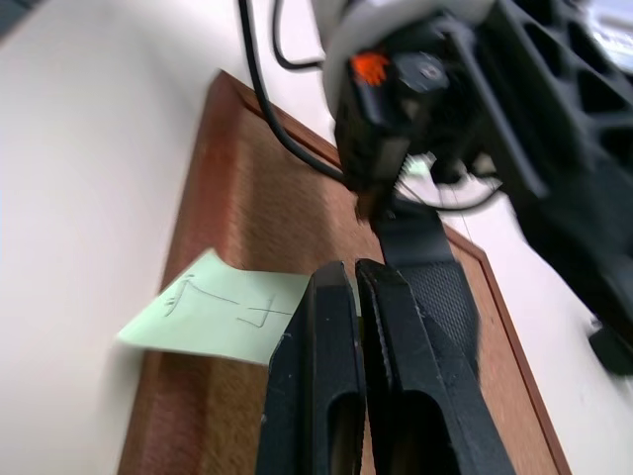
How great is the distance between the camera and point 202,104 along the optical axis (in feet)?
0.661

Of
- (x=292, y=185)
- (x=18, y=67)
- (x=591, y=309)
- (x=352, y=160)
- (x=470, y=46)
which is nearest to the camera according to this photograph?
(x=591, y=309)

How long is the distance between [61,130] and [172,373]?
0.316ft

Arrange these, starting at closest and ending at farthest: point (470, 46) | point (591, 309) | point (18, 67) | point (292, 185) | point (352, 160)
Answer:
point (591, 309) → point (470, 46) → point (352, 160) → point (18, 67) → point (292, 185)

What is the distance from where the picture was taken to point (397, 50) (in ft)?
0.337

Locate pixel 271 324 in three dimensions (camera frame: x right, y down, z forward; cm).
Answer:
(-1.4, 3.0, 13.8)

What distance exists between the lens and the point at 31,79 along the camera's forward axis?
14.2 cm

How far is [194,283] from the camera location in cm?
13.3

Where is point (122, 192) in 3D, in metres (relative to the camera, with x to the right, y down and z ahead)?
(-0.069, -0.017, 0.142)

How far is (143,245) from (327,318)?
0.305 feet

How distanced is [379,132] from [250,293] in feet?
0.250

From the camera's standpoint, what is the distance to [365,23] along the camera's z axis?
10.7 centimetres

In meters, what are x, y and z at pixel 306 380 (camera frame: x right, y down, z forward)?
(-0.001, 0.022, 0.061)

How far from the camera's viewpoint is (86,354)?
0.354 ft

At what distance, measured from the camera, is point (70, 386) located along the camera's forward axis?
0.335 ft

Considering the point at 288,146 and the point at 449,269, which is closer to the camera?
the point at 449,269

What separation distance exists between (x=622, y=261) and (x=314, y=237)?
0.470 ft

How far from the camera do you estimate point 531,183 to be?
0.234 feet

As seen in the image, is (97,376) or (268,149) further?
(268,149)

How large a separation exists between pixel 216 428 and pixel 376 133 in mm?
97

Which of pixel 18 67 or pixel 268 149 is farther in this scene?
pixel 268 149

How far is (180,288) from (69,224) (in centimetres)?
4.0

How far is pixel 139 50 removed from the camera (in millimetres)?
189
